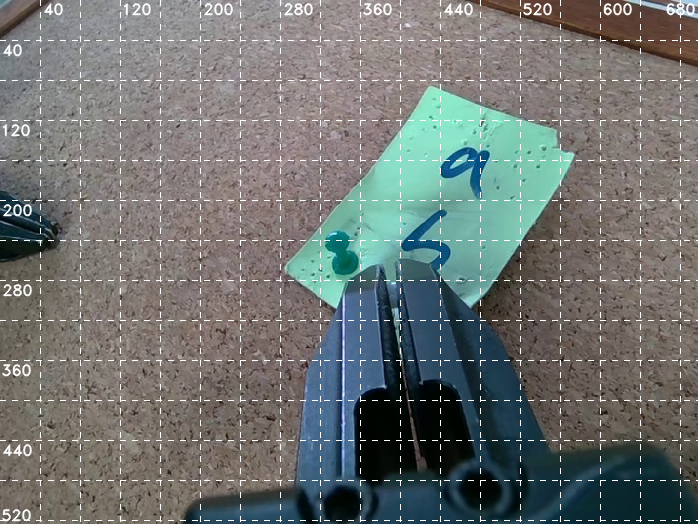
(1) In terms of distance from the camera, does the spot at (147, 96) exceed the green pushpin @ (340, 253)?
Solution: Yes.
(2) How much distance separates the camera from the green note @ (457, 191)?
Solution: 13.5 cm from the camera.
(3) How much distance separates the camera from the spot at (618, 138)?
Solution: Roughly 13.9 cm from the viewpoint.
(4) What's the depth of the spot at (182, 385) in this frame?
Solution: Looks like 12.1 cm.
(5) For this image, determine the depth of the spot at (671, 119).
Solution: The spot at (671, 119) sits about 14.0 cm away.
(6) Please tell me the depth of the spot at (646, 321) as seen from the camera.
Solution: I'd say 11.4 cm.
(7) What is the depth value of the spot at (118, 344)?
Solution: About 12.9 cm.
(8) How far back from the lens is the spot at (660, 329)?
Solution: It's roughly 11.3 cm from the lens.
